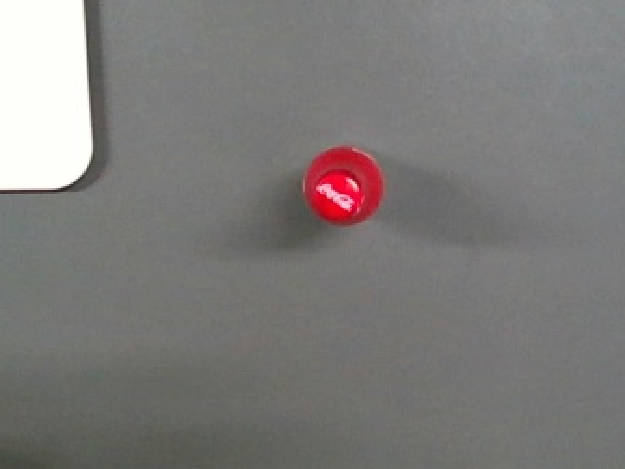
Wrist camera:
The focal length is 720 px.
**Question:** Give me the range from the camera to the spot at pixel x=268, y=222. (Unit: millimeters) Tell me briefly.
**Answer:** The depth is 579 mm.

**Question:** How far does the camera sit from the spot at pixel x=294, y=2 (millimeters)? Tell me briefly.
**Answer:** The camera is 557 mm from the spot at pixel x=294, y=2.

**Question:** how far apart the spot at pixel x=268, y=222 and the spot at pixel x=118, y=289
(Unit: millimeters) Tell me briefly.
**Answer:** Just about 134 mm.

**Question:** In this picture, how far from the camera is the spot at pixel x=131, y=229 (millimeters)? Tell me briefly.
**Answer:** Approximately 587 mm.

**Question:** Say whether the spot at pixel x=384, y=80 is located less than 300 mm from the camera that shot this. (yes/no)
**Answer:** no

**Question:** Depth reading at the spot at pixel x=244, y=335 (millimeters)? Tell me briefly.
**Answer:** Approximately 592 mm.

**Question:** Camera distance of the spot at pixel x=12, y=140 (millimeters)? Tell me briefly.
**Answer:** It's about 584 mm away.

**Question:** Please report the distance between the lens and the spot at pixel x=118, y=289. (Unit: millimeters) Tell me briefly.
**Answer:** It's about 594 mm away.

